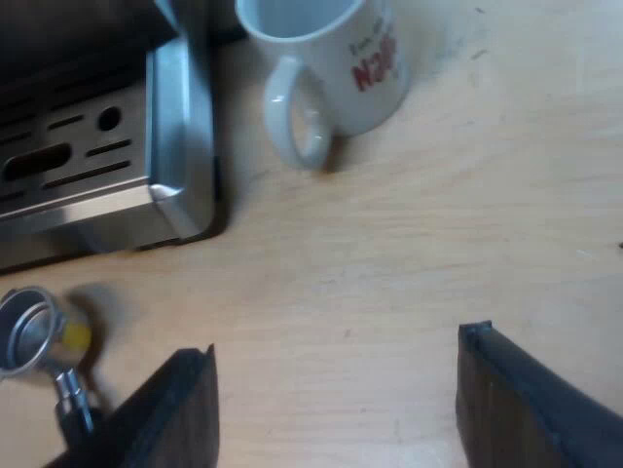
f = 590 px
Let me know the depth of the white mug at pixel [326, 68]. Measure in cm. The camera is 33.8 cm from the white mug at pixel [326, 68].
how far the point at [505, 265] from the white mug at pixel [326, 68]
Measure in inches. I'd say 5.9 in.
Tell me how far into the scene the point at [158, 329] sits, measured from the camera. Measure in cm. It's 38.8 cm away.
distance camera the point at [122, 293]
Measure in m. The camera is 0.407 m from the point at [122, 293].
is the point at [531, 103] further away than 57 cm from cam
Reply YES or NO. NO
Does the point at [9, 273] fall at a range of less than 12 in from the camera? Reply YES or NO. NO
